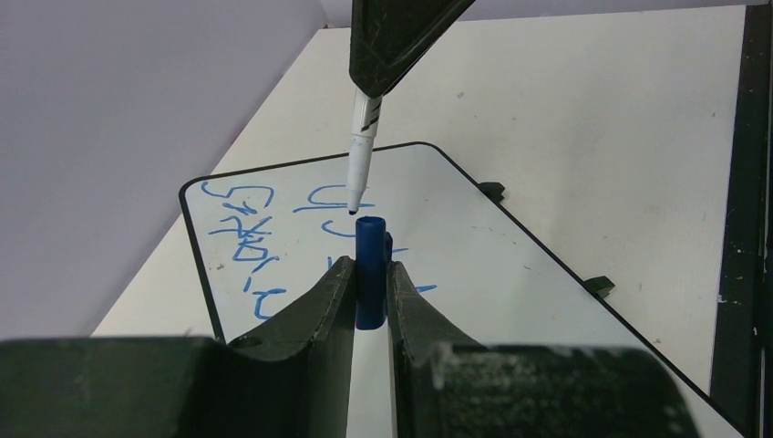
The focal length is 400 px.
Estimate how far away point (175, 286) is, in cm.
56.1
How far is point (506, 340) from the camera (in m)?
0.296
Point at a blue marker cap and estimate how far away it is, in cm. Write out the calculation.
Pixel: (371, 251)
Opposite edges: (373, 216), (373, 328)
Size in pixels = 328 - 216 = 112 px
Actual size: about 4.3 cm
Depth = focal length * actual size / size in pixels = 400 * 4.3 / 112 = 15.4 cm
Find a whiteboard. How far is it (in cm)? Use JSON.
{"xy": [269, 223], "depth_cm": 35.4}
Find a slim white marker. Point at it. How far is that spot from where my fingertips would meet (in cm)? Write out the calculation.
Where the fingertips would meet: pixel (370, 269), depth: about 14.9 cm
Slim white marker: pixel (365, 105), depth: about 13.9 cm
Forward = object depth - fingertip depth = 13.9 - 14.9 = -1.0 cm
Right of the fingertips: about -0.1 cm
Down from the fingertips: about -5.9 cm
Total distance = sqrt(forward^2 + right^2 + down^2) = sqrt((-1.0)^2 + (-0.1)^2 + (-5.9)^2) = 6.0 cm
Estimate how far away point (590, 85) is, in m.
0.506
